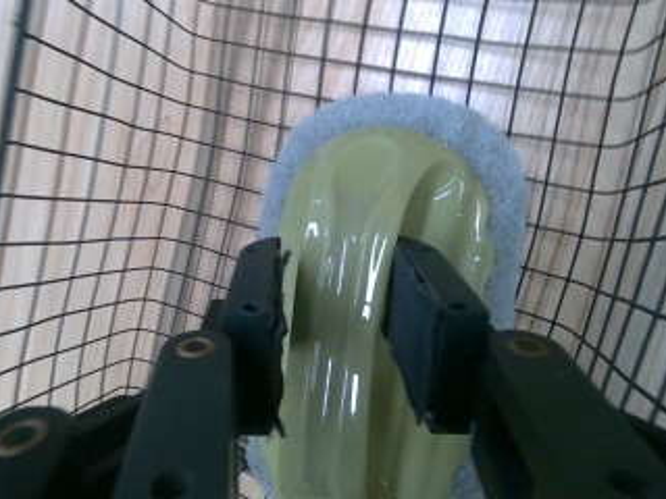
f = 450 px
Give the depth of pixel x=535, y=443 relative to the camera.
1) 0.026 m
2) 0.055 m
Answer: 2)
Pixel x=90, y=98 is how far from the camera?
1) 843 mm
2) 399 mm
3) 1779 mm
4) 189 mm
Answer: 4)
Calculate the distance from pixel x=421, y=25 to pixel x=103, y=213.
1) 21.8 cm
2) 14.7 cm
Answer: 2)
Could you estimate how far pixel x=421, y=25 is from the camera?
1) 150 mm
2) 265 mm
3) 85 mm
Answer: 1)
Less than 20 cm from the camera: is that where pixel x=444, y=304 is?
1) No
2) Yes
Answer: 2)
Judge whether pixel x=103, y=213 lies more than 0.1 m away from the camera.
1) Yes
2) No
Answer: 1)
